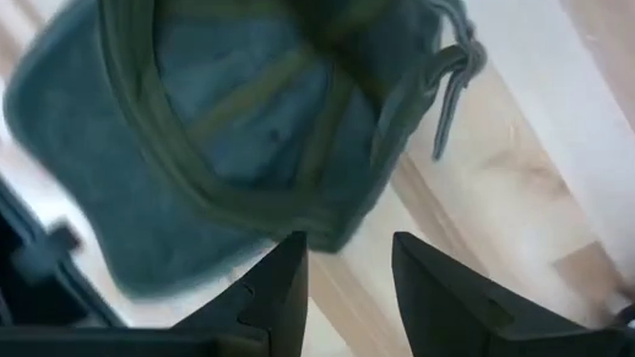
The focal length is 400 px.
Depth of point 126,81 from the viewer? About 23.5 cm
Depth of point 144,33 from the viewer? About 22.8 cm
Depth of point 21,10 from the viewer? About 25.0 cm
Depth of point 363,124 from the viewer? About 24.0 cm
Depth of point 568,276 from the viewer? About 25.1 cm
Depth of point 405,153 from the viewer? About 24.4 cm
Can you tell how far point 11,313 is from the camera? About 31.0 cm
